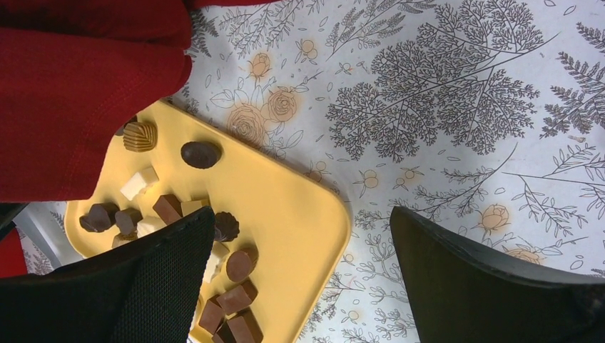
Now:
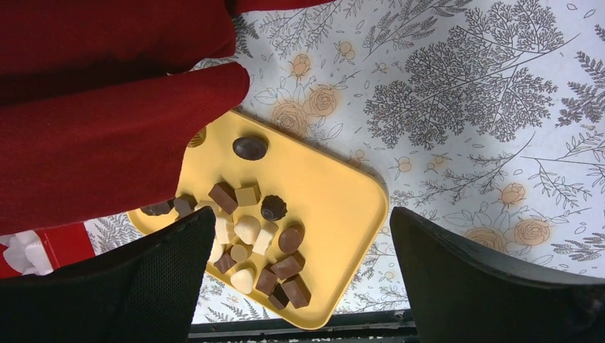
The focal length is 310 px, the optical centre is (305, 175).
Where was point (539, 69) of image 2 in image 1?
[518, 71]
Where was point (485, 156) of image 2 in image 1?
[461, 171]
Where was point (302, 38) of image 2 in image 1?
[263, 36]
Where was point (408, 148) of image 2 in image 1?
[375, 161]
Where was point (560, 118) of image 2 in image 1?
[544, 128]
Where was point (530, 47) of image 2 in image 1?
[506, 47]
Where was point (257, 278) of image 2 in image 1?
[201, 312]
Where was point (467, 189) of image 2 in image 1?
[442, 211]
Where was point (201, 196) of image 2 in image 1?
[146, 210]
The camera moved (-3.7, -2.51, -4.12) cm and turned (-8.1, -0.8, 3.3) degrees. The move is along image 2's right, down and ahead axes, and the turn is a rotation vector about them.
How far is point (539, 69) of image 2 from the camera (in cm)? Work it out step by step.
Same point in image 1: (518, 71)
Lens distortion: small
With the camera's turn undone = (518, 71) rotated by (8.1, 0.8, -3.3) degrees = (530, 5)
Parallax in y = 5 - 69 = -64 px
Pixels from centre = 5 - 175 = -170 px
Depth = (focal length * move down - pixels from centre * move ahead) / parallax = (310 * (-2.51) - (-170) * (-4.12)) / (-64) = (-778.1 - 700.4) / (-64) = -1478.5 / (-64) = 23.1 cm
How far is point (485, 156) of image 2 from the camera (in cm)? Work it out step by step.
Same point in image 1: (461, 171)
Lens distortion: small
With the camera's turn undone = (461, 171) rotated by (8.1, 0.8, -3.3) degrees = (467, 117)
Parallax in y = 117 - 156 = -39 px
Pixels from centre = 117 - 175 = -58 px
Depth = (focal length * move down - pixels from centre * move ahead) / parallax = (310 * (-2.51) - (-58) * (-4.12)) / (-39) = (-778.1 - 238.96) / (-39) = -1017.06 / (-39) = 26.1 cm
